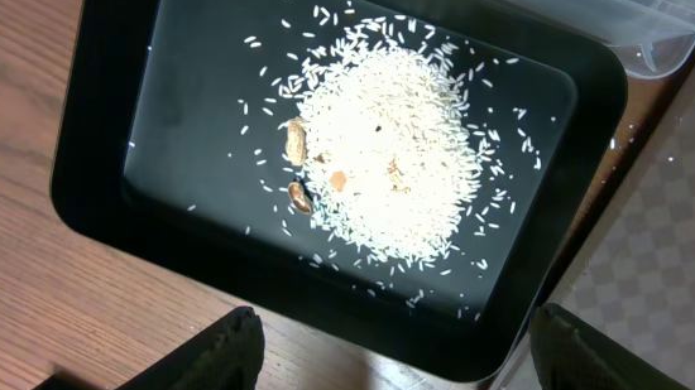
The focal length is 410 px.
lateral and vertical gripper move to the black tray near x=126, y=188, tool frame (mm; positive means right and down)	[-174, 49]
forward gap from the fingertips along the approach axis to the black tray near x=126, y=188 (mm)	168
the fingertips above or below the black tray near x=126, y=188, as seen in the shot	below
